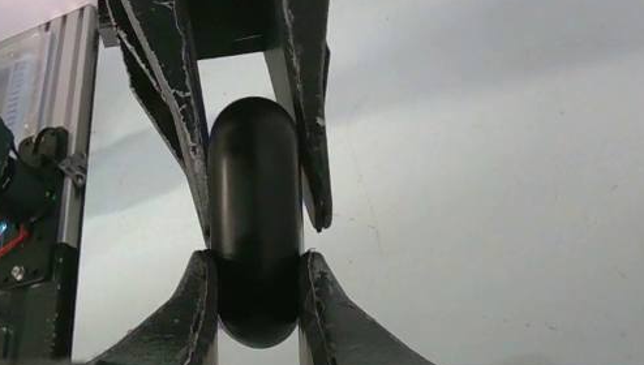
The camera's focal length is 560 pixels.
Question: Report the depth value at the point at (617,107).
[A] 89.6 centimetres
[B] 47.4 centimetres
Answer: [B] 47.4 centimetres

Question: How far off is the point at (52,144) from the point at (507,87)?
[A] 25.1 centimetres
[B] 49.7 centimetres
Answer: [B] 49.7 centimetres

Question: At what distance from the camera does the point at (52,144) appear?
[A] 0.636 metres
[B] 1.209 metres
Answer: [A] 0.636 metres

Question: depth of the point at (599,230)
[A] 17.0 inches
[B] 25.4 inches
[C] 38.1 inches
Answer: [A] 17.0 inches

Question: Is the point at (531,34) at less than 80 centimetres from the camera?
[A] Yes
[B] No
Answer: [A] Yes

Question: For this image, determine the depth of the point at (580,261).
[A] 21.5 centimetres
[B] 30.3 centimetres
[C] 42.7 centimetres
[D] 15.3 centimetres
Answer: [C] 42.7 centimetres

